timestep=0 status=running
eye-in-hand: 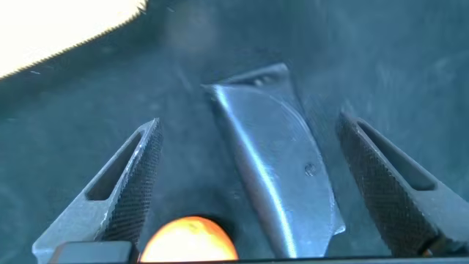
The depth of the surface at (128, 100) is 18.2 centimeters.
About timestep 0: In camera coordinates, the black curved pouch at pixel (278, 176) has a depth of 16.6 centimeters.
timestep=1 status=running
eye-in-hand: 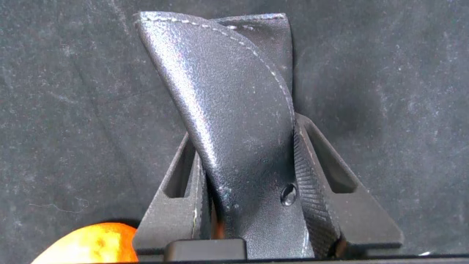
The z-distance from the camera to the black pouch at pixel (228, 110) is 11.5 centimeters.
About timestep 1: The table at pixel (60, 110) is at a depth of 11.8 centimeters.
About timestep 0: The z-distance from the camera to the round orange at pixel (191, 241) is 16.6 centimeters.
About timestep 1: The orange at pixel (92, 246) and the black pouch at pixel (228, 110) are 9.2 centimeters apart.
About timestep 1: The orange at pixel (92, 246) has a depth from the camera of 11.2 centimeters.
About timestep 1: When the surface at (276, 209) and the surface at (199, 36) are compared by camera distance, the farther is the surface at (276, 209).
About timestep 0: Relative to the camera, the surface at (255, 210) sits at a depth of 20.0 centimeters.
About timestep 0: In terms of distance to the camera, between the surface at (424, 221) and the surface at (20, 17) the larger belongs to the surface at (20, 17).
